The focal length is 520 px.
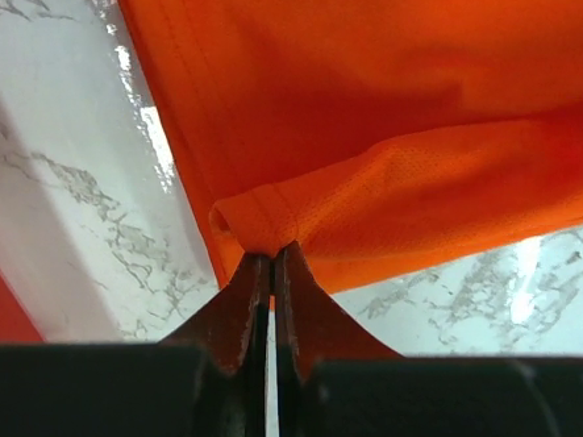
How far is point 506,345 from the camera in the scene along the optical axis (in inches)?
11.50

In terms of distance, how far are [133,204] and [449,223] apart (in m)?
0.116

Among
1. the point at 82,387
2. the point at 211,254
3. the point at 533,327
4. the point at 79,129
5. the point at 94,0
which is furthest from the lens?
the point at 533,327

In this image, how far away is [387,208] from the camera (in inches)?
7.25

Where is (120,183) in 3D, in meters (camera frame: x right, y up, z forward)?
(-0.061, 0.013, 0.183)

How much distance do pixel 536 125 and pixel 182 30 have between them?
0.132 m

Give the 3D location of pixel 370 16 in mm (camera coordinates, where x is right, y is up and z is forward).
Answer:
(25, 65, 163)

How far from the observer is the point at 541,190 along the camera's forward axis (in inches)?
7.58

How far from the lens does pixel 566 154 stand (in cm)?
19.3

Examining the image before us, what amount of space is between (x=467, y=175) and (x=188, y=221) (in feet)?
0.346

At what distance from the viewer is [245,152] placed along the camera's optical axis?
18.0 cm

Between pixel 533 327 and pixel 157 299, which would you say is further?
pixel 533 327

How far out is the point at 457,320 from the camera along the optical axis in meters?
0.269

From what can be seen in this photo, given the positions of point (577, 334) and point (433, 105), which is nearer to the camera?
point (433, 105)

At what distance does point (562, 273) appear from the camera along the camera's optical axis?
0.866 feet

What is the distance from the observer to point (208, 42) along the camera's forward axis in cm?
15.7

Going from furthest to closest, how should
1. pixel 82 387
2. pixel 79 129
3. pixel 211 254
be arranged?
pixel 211 254, pixel 79 129, pixel 82 387

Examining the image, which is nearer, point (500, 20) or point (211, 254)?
point (500, 20)

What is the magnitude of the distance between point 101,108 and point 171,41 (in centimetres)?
3.3

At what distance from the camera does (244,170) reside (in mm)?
183

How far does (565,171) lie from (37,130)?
7.38 inches

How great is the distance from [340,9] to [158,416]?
15.1 cm

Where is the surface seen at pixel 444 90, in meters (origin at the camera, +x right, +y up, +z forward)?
(0.054, 0.045, 0.181)
